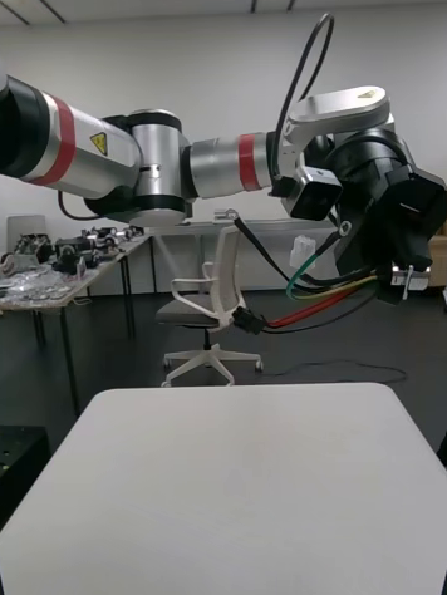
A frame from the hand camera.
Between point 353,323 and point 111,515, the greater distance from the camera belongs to point 353,323.
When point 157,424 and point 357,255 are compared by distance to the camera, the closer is point 357,255.
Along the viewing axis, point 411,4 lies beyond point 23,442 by 2.3 metres.
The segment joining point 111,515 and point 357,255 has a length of 0.6 metres.
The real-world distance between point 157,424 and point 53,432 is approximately 1.5 metres.
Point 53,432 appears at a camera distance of 2.3 metres.
